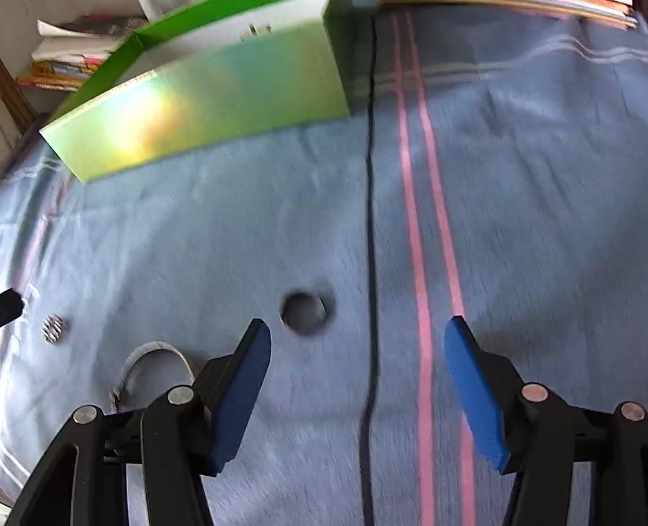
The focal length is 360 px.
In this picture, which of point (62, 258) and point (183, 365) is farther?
point (62, 258)

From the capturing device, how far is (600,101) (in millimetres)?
167

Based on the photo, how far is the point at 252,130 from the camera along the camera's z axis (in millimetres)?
234

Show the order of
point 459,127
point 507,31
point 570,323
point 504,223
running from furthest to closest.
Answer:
point 507,31
point 459,127
point 504,223
point 570,323

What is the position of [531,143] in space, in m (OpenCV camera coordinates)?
(0.116, -0.066, 0.167)

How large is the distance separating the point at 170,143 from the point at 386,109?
0.164m

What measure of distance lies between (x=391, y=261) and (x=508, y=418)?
9.6cm

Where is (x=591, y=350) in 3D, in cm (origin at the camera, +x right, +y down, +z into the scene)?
(10.2, 3.7, 10.7)

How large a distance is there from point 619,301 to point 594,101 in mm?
148

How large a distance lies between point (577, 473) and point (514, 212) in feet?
0.393

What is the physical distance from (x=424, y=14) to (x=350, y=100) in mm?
151

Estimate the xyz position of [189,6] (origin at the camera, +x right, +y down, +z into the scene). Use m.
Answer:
(-0.164, -0.287, 0.309)

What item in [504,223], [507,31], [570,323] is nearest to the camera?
[570,323]

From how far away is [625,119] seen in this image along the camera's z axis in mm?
155

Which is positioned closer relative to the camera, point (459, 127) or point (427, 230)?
point (427, 230)

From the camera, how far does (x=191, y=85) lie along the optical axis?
0.201m

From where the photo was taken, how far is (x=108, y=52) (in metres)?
0.424

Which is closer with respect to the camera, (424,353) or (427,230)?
(424,353)

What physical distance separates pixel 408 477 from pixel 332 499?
29mm

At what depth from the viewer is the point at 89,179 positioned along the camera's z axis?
287mm

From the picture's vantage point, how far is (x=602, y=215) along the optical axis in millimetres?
133

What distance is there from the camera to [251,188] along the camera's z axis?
0.209 m

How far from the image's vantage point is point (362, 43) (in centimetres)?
27.4
